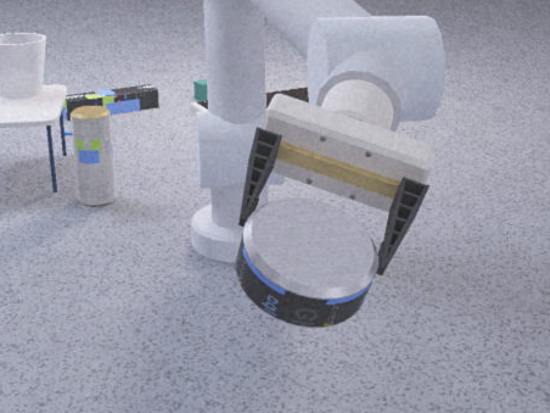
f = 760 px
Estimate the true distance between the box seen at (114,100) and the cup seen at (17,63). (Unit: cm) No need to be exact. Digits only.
35
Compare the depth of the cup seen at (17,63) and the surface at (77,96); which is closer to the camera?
cup seen at (17,63)
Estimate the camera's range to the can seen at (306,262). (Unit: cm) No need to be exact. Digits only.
45
